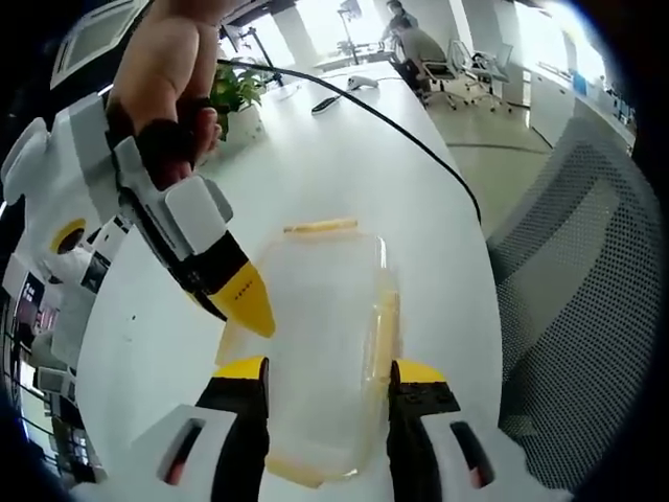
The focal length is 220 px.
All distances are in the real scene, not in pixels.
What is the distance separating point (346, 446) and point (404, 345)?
0.10 meters

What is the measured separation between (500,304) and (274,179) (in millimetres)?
413

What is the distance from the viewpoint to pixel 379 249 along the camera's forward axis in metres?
0.24

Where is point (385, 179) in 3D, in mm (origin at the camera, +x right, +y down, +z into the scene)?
(76, -114, 299)

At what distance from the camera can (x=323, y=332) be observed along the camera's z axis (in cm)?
20.3

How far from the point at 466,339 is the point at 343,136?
431 millimetres

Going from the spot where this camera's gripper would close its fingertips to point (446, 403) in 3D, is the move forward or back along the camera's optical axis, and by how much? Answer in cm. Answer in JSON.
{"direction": "back", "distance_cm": 6.7}

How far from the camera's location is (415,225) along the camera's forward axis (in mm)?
240

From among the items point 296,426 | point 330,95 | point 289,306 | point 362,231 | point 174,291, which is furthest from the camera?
point 330,95

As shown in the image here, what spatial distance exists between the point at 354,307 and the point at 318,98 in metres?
0.83

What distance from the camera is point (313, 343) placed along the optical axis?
20.0 cm

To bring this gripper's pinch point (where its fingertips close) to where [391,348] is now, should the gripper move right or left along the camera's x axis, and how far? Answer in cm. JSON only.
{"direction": "right", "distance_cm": 5.3}

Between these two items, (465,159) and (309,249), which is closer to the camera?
(309,249)

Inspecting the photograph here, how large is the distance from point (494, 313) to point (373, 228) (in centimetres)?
16.3

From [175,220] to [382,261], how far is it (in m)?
0.19

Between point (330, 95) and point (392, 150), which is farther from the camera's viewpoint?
point (330, 95)

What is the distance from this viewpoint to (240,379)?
8.1 centimetres

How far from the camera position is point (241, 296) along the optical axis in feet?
0.35

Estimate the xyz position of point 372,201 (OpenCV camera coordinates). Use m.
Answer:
(0.053, -0.075, 0.281)

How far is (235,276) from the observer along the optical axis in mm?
104

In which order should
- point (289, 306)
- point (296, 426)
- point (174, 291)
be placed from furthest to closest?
point (174, 291) → point (289, 306) → point (296, 426)

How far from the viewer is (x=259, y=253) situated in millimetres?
291

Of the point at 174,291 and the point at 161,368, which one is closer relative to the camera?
the point at 161,368

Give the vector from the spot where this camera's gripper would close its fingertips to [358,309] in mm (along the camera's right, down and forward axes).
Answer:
(27, -3, 82)

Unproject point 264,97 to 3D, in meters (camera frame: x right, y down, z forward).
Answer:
(-0.478, -1.146, 1.222)

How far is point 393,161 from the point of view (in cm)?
31.9

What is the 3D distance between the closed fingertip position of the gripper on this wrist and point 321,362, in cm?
7.7
